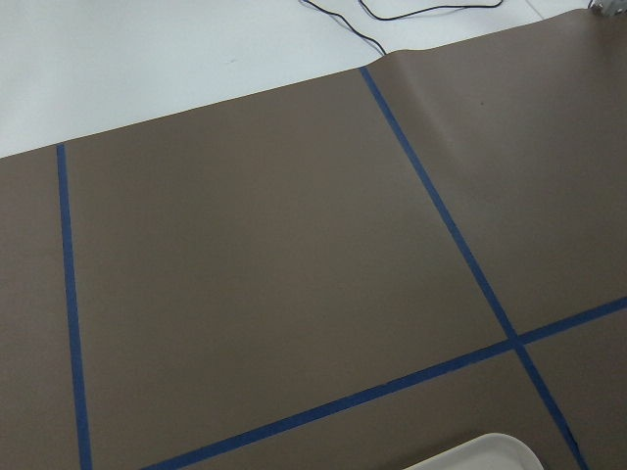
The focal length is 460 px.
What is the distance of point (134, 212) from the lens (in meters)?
0.511

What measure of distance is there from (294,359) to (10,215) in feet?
1.193

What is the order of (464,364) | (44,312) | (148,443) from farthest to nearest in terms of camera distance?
(44,312) → (464,364) → (148,443)

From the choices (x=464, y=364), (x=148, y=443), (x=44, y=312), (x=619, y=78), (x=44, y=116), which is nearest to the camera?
(x=148, y=443)

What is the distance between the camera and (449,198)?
51.2 centimetres

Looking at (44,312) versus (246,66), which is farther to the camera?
(246,66)

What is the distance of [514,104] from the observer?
575mm

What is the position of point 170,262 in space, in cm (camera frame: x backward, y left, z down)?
(-48.1, 15.1, 2.7)

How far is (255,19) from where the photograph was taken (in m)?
0.830

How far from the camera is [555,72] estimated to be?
1.971ft

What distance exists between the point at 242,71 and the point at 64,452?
60.3 centimetres

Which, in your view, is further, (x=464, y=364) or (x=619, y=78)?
(x=619, y=78)

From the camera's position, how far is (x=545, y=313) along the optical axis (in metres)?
0.445

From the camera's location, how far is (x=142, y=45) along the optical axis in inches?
31.56

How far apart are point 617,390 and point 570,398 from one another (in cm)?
4.5

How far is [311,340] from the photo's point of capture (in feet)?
1.437

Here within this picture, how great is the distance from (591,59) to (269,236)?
1.637 feet

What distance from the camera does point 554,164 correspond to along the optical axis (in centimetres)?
53.0

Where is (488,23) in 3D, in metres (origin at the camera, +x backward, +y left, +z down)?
(-0.809, -0.310, -0.380)

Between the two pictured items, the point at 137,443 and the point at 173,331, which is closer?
the point at 137,443

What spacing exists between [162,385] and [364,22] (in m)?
0.700

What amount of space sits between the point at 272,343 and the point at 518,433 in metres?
0.232

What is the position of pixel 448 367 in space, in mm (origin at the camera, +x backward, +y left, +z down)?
(-423, -125, 121)
